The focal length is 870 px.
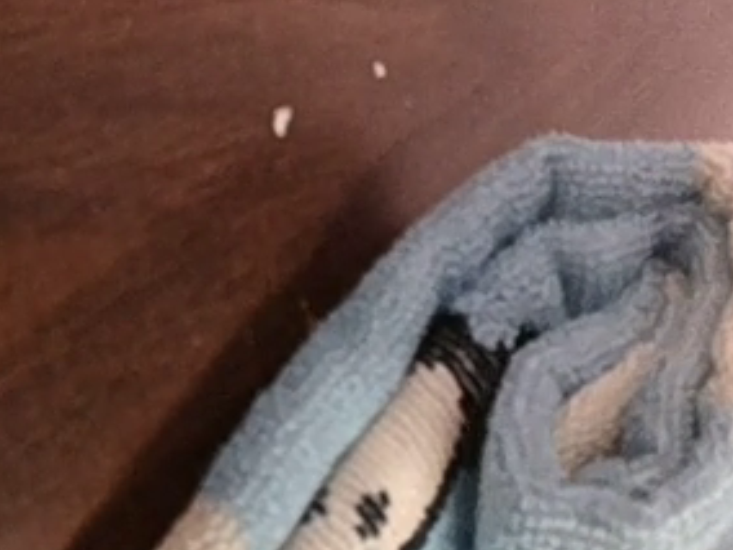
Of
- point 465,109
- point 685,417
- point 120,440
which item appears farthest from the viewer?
point 465,109

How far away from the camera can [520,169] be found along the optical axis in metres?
0.116

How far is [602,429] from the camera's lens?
0.107 m

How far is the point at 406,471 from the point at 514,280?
0.031 meters

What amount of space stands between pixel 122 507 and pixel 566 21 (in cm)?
13.1

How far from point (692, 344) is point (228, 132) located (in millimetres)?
63

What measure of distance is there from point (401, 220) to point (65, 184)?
0.058 meters

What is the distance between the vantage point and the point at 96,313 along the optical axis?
3.08 inches

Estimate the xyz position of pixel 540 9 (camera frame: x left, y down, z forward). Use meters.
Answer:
(-0.033, -0.050, 0.158)

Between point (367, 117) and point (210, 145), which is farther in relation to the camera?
point (367, 117)

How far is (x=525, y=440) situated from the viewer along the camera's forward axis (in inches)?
4.02

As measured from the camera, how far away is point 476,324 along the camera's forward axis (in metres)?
0.109

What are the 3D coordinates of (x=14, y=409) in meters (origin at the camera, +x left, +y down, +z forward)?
(0.031, 0.011, 0.071)

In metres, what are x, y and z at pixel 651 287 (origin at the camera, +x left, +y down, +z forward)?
(-0.039, 0.001, 0.115)

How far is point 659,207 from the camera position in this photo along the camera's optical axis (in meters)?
0.116

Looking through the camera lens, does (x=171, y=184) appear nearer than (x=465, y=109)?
Yes

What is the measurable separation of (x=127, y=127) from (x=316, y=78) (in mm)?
30

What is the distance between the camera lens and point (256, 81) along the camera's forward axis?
94 mm

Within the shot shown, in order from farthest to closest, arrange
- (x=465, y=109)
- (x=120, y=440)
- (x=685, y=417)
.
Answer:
(x=465, y=109) → (x=685, y=417) → (x=120, y=440)

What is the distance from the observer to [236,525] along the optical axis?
83mm

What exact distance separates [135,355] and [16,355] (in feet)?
0.046

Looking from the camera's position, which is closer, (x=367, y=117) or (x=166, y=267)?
(x=166, y=267)

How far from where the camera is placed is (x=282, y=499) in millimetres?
87
